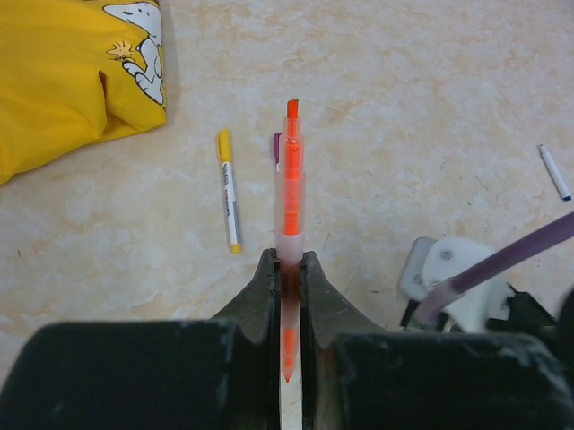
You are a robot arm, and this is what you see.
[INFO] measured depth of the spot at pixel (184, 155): 384 mm
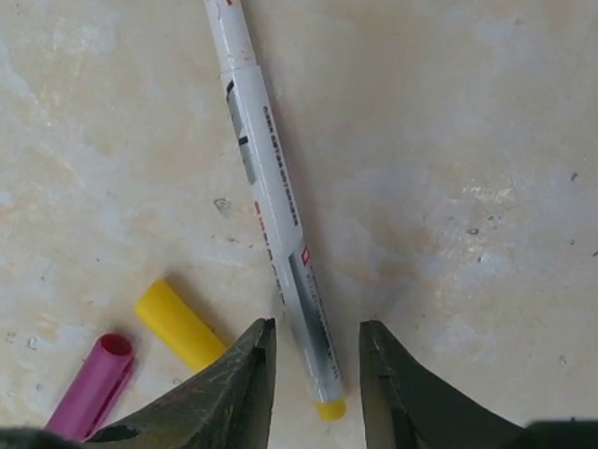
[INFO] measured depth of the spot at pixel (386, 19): 129 mm
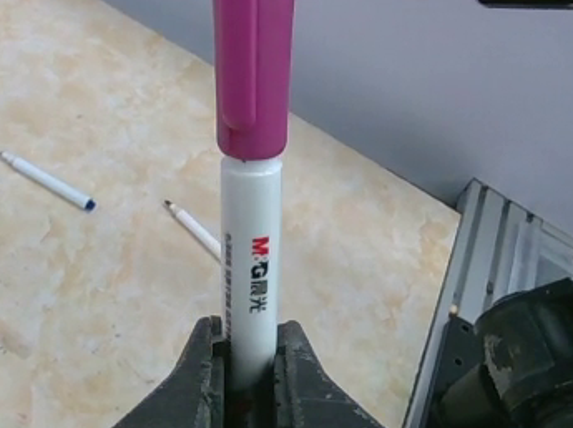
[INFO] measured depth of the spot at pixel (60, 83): 584 mm
